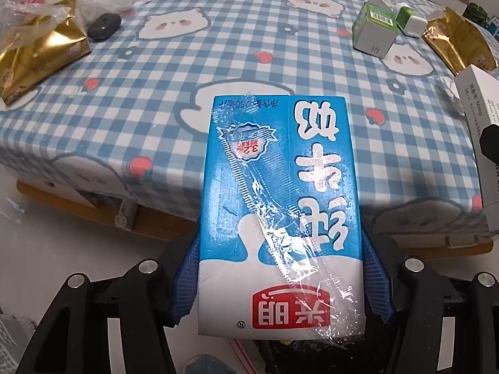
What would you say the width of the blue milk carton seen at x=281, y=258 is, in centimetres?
Looks like 6.2 centimetres.

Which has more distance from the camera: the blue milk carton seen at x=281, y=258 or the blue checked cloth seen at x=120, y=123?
I'd go with the blue checked cloth.

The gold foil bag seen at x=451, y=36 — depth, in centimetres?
37.6 centimetres or so.

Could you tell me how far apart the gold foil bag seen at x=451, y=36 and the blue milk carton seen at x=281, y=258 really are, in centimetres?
Just about 49.6 centimetres.

